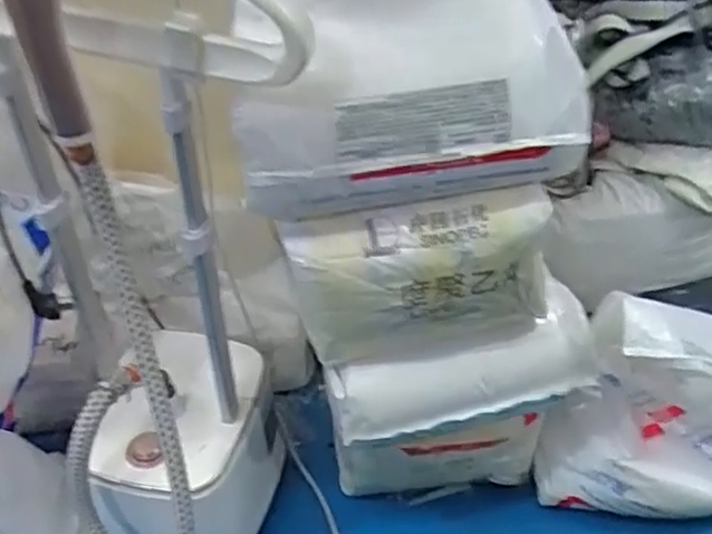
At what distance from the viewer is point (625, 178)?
106.4cm

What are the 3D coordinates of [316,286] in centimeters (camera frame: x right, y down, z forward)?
(-4.4, 2.3, 83.9)

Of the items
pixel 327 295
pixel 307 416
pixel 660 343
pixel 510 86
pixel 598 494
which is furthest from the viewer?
pixel 307 416

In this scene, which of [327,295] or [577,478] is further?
[577,478]

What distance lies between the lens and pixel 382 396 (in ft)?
3.053

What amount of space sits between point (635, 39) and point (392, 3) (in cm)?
45.4

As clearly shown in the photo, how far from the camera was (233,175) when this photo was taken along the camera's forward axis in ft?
3.726

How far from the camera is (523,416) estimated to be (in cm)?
104.9

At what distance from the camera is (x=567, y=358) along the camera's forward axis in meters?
1.000

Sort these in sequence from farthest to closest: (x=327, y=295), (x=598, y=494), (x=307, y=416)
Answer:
(x=307, y=416) → (x=598, y=494) → (x=327, y=295)

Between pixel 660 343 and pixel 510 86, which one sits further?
pixel 660 343

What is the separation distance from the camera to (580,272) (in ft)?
3.515

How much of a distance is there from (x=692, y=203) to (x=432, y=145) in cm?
46.9

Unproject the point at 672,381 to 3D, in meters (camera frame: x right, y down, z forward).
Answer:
(0.448, 0.161, 0.991)

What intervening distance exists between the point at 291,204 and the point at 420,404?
329 mm

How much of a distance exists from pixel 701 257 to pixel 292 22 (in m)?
0.746

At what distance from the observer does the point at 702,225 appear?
102.3 centimetres

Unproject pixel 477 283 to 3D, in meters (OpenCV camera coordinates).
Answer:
(0.146, 0.020, 0.867)

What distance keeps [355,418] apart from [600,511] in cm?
47.8

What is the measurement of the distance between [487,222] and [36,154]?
1.579 feet

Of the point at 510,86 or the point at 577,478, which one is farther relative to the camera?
the point at 577,478

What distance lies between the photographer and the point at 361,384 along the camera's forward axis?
3.039 ft

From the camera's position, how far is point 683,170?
1.050 m
